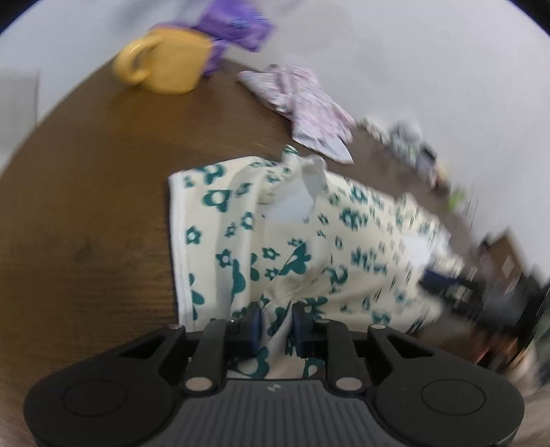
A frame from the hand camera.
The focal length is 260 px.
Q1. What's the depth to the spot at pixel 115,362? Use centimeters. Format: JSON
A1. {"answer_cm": 6.0}

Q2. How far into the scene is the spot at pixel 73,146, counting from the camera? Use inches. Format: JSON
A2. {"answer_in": 6.4}

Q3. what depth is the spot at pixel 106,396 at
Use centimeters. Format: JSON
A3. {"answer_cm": 4.6}

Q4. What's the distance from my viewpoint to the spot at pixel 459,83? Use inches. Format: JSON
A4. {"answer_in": 22.4}

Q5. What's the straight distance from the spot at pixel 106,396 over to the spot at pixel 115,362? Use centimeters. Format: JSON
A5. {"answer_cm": 1.6}

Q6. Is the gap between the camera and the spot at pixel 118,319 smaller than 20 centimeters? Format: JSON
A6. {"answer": true}

